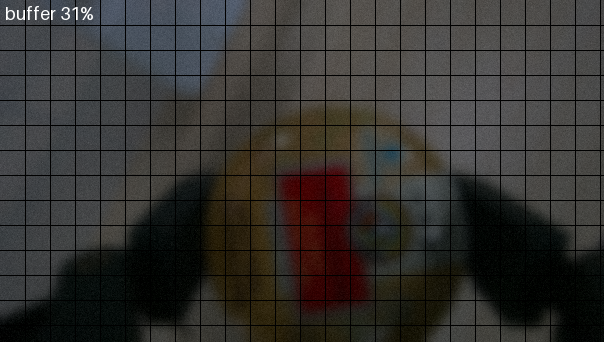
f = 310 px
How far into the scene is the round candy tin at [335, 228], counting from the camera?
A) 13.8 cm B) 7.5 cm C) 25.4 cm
B)
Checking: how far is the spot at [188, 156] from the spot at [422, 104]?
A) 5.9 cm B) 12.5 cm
B)
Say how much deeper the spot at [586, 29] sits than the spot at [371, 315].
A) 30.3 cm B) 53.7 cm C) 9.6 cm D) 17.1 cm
C)
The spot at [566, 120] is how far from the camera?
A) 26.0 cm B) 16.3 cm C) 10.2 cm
B)
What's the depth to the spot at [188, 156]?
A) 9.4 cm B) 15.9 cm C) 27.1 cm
B)
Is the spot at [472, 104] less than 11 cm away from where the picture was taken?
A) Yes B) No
B)
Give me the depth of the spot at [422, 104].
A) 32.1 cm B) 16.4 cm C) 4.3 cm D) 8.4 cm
B)
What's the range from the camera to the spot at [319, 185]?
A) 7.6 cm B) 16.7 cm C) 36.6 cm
A)
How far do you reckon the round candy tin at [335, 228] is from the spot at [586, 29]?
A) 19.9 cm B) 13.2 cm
A)
